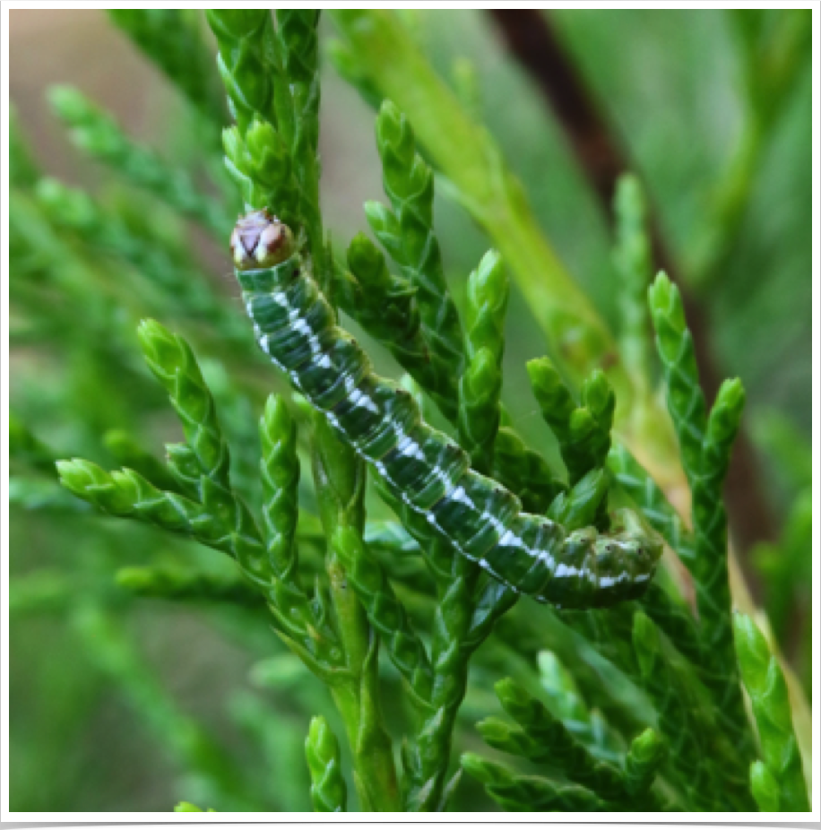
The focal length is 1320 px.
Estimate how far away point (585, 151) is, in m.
0.078
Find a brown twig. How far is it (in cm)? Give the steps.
Location: (602, 179)
Endpoints: (526, 9), (773, 538)
Span in pixels = √((773 − 526)² + (538 − 9)²) = 584 px
Physical span ≈ 3.4 cm
Depth = focal length × physical span ÷ span in pixels = 1320 × 3.4 ÷ 584 = 7.7 cm
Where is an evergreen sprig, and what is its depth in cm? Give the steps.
Location: (416, 246)
Endpoints: (384, 104), (456, 416)
Span in pixels = √((456 − 384)² + (416 − 104)²) = 320 px
Physical span ≈ 1.2 cm
Depth = focal length × physical span ÷ span in pixels = 1320 × 1.2 ÷ 320 = 5.0 cm
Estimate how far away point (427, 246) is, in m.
0.050
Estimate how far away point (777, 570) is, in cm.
6.6
